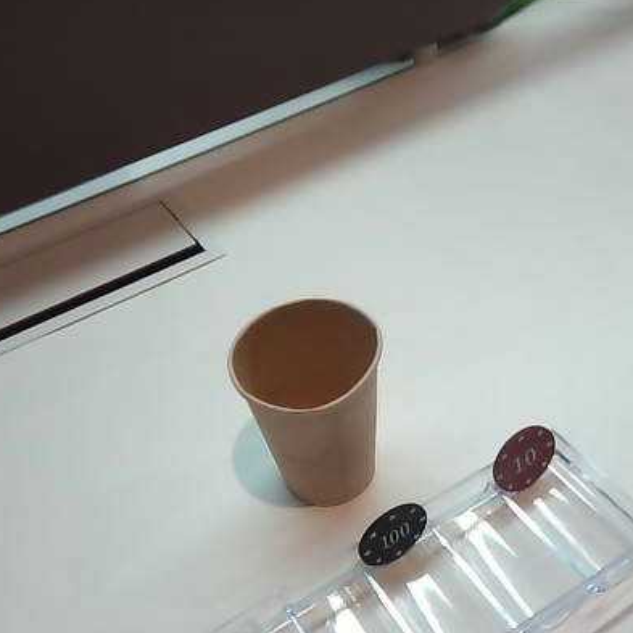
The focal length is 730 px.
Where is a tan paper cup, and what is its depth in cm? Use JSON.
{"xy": [306, 356], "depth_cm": 38.8}
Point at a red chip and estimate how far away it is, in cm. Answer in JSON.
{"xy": [525, 456], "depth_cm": 37.1}
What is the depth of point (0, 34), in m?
0.515
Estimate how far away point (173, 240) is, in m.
0.582
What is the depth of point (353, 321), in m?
0.363
